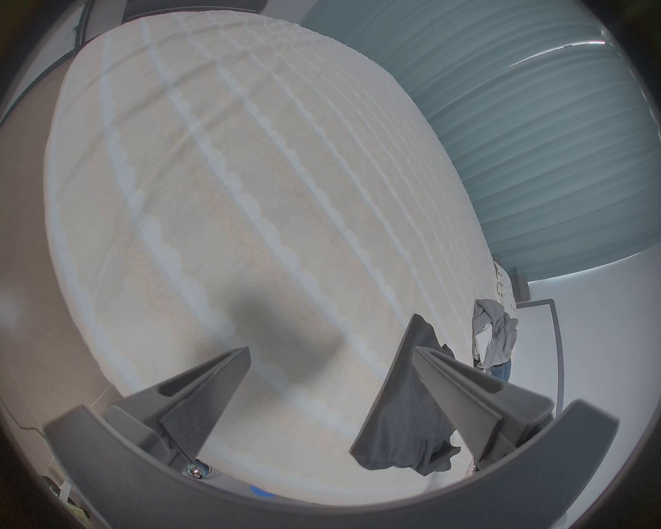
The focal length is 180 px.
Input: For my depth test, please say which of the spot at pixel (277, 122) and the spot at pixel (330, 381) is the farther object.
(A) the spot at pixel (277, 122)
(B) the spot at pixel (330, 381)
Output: A
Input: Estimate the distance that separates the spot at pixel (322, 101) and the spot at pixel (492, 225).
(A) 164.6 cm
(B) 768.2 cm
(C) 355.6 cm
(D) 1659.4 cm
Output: A
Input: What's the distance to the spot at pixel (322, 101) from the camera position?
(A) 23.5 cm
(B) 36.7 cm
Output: A
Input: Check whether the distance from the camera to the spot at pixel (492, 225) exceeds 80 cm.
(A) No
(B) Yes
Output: B
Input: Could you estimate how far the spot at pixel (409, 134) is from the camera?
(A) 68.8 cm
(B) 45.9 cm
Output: B
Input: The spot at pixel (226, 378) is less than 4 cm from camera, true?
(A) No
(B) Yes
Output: A
